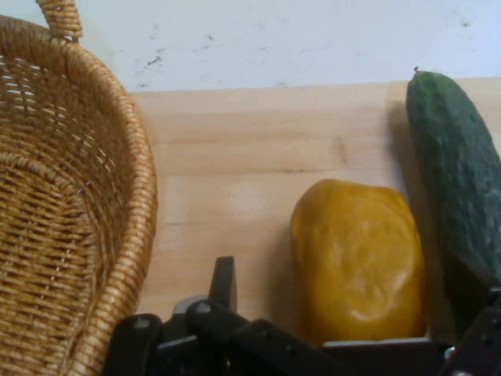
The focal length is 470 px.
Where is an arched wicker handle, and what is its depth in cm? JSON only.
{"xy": [59, 12], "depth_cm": 23.4}
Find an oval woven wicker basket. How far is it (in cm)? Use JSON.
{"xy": [79, 182], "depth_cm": 26.9}
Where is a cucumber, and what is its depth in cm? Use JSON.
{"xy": [458, 158], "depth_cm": 23.9}
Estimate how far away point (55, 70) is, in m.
0.25
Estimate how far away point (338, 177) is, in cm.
27.8
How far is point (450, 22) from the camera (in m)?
0.35
